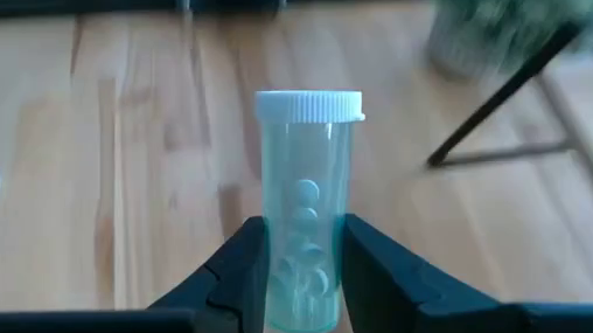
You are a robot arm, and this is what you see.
Measured in 3D, the distance from the white-capped teal bottle seen at (x=306, y=118) to the white cap seen at (x=286, y=106) is 0.6 cm.
Physically, the white cap seen at (x=286, y=106) is about 2.6 cm in length.
